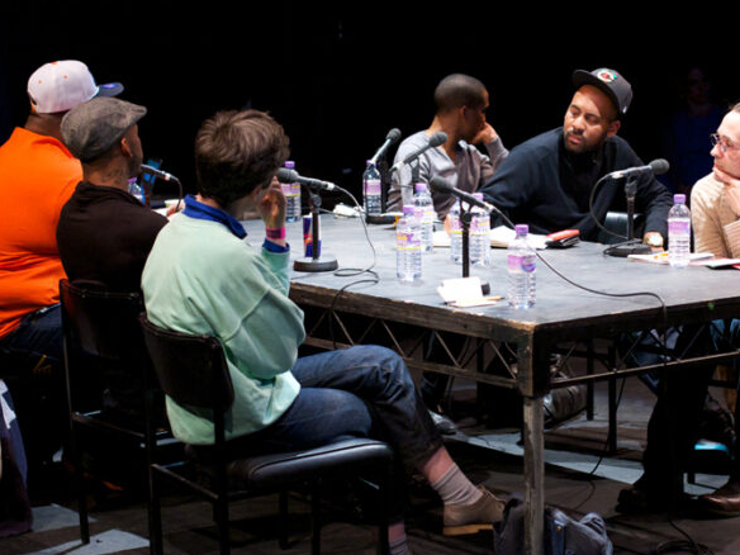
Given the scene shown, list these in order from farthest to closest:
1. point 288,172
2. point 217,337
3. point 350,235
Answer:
1. point 350,235
2. point 288,172
3. point 217,337

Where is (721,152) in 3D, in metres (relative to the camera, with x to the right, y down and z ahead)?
(1.13, -0.40, 4.41)

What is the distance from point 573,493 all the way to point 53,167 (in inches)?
77.8

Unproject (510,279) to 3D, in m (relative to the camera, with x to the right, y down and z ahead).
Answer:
(0.37, 0.00, 3.64)

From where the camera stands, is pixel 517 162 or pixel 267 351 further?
pixel 517 162

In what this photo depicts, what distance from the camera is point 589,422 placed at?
5.57m

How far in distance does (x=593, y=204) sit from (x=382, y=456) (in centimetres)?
210

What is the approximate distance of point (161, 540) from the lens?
11.6 ft

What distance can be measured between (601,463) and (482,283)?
56.6 inches

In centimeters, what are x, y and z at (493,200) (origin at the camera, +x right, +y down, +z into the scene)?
(47, -29, 522)

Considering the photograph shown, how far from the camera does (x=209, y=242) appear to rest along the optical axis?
10.4 ft

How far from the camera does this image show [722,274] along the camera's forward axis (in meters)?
3.95

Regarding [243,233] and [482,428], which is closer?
[243,233]

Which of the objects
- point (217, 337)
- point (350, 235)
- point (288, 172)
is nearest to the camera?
point (217, 337)

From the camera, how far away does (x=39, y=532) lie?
167 inches

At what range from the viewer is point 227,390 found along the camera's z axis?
308 centimetres

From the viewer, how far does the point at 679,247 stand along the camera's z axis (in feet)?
13.6

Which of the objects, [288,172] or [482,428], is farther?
[482,428]

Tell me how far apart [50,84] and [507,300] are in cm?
184

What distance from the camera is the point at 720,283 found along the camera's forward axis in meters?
3.76

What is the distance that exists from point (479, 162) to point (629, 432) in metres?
1.37

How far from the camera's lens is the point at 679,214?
4168 millimetres

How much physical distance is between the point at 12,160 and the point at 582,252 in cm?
185
